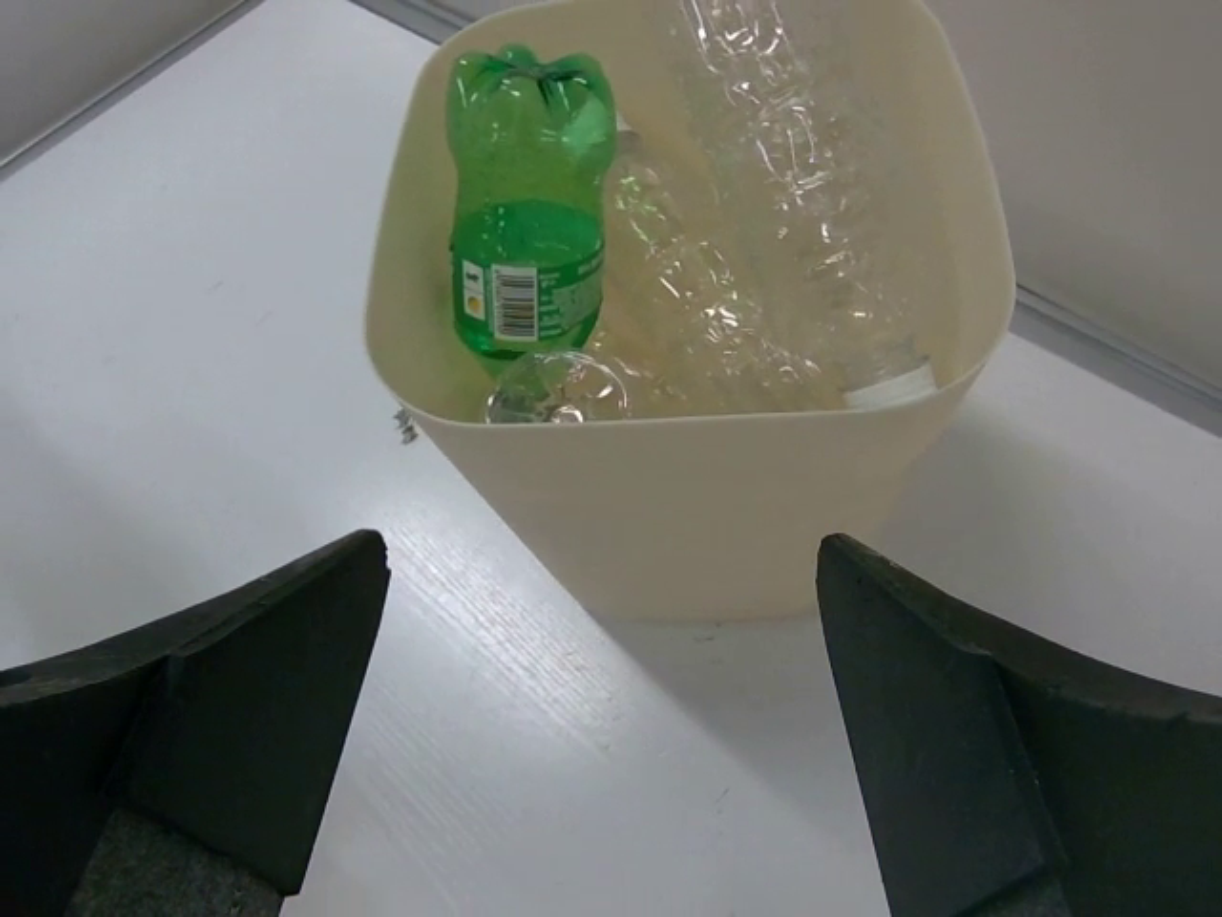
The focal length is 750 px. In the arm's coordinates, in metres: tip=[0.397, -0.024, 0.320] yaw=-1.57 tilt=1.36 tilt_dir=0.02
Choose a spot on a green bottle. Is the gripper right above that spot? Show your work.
Green bottle: at (527, 123)
Going straight down, the gripper lands at: (671, 745)
Error right in the picture ~ -0.032 m
Error up in the picture ~ 0.164 m
Picture right, in the arm's axes = (cos(yaw), sin(yaw)) = (cos(-1.57), sin(-1.57)) = (0.001, -1.000)
Picture up, in the arm's axes = (-sin(yaw), cos(yaw)) = (1.000, 0.001)
Move = error right * picture right + error up * picture up = -0.032 * (0.001, -1.000) + 0.164 * (1.000, 0.001) = (0.164, 0.032) m
Target = tip + move = (0.397, -0.024) + (0.164, 0.032) = (0.561, 0.008) m
Length of the move = sqrt(0.164**2 + 0.032**2) = 0.167 m
Lined up (within 0.02 m)? 0.167 >= 0.02, so no
